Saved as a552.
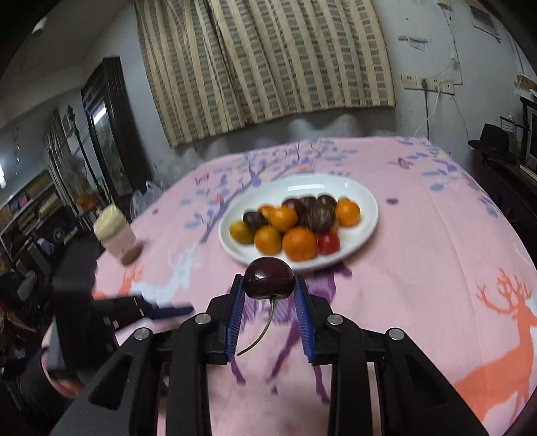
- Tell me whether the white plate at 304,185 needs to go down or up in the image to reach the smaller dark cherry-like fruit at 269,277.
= down
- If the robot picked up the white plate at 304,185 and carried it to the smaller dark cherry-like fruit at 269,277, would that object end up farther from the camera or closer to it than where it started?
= closer
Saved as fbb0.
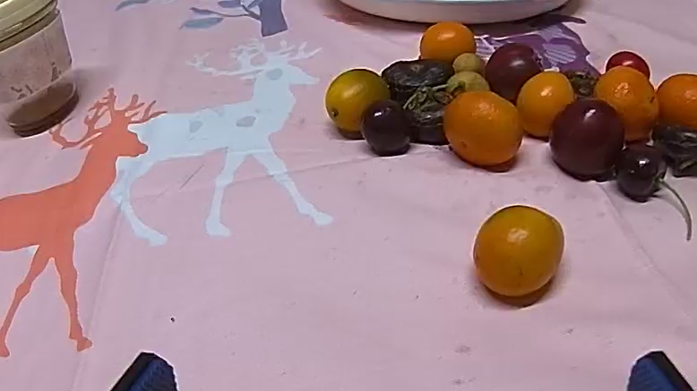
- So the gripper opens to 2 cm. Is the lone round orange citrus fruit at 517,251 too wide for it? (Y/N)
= Y.
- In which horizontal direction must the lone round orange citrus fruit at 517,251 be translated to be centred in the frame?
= left
